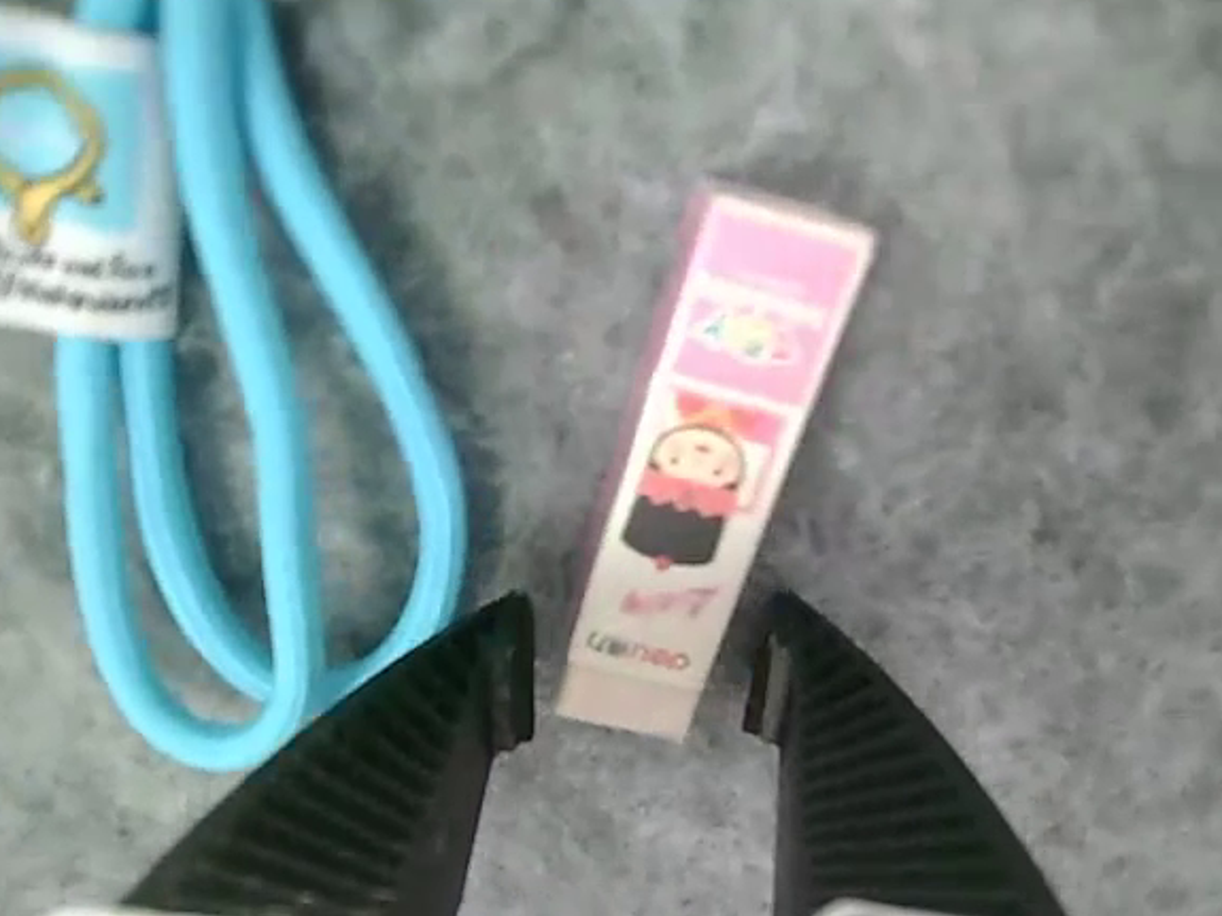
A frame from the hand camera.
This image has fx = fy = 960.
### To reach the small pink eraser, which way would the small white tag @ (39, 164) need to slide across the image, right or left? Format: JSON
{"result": "right"}

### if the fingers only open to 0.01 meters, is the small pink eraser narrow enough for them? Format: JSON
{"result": false}

